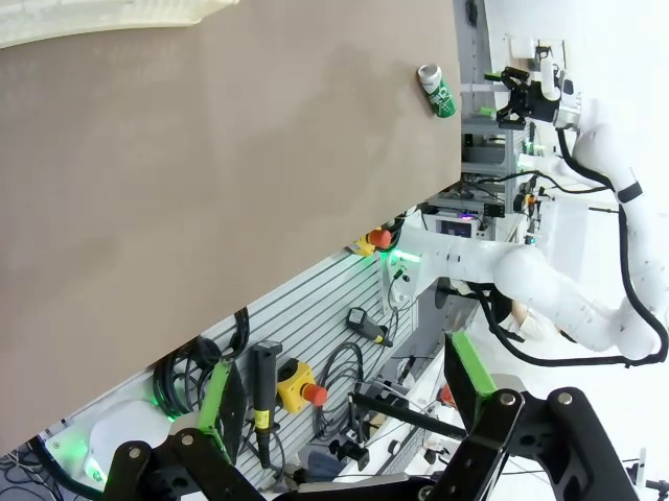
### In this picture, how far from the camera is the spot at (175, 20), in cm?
30.2 cm

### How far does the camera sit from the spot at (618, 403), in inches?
98.0 in

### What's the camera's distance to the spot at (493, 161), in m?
2.543 m

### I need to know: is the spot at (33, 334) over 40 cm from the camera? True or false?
False

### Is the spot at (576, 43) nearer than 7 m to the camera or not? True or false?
True

